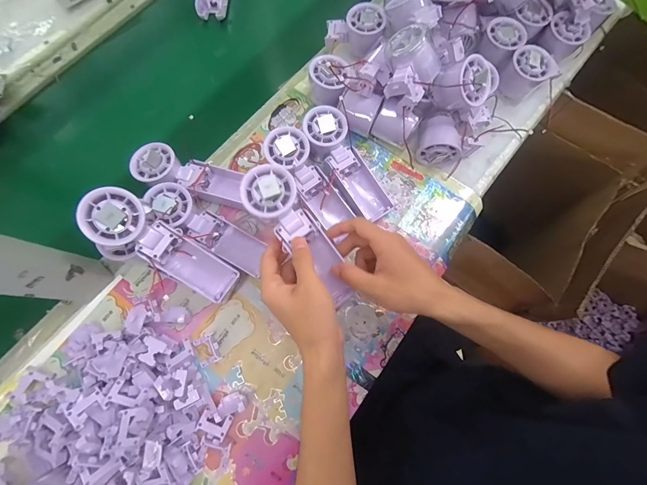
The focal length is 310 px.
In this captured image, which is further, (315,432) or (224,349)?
(224,349)

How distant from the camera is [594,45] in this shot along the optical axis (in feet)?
1.672

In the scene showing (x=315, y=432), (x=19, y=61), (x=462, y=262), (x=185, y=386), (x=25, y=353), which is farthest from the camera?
(x=462, y=262)

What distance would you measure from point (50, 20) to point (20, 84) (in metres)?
0.120

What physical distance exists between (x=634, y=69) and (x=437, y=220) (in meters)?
0.869

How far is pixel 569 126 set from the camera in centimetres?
70.7

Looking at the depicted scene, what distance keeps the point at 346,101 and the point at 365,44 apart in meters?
0.127

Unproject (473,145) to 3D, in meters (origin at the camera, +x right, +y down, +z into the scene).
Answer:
(0.207, -0.135, 0.428)

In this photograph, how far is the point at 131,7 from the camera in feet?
1.775

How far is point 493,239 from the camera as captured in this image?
2.887 ft

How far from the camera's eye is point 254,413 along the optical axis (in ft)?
1.220

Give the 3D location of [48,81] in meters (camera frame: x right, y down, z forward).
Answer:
(-0.447, -0.262, 0.504)

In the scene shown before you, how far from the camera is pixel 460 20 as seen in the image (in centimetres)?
46.5

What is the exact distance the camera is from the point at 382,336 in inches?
15.85

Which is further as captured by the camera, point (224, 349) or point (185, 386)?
point (224, 349)

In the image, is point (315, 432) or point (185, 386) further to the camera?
point (185, 386)

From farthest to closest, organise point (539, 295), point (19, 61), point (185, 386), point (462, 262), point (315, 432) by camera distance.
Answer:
1. point (462, 262)
2. point (539, 295)
3. point (19, 61)
4. point (185, 386)
5. point (315, 432)

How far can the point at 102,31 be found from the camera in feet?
1.734

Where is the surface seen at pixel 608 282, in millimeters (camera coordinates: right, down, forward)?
(849, 119, 925)

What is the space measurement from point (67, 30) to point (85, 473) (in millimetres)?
647

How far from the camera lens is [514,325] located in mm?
305

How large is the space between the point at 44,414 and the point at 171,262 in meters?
0.217

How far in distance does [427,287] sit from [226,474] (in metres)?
0.313
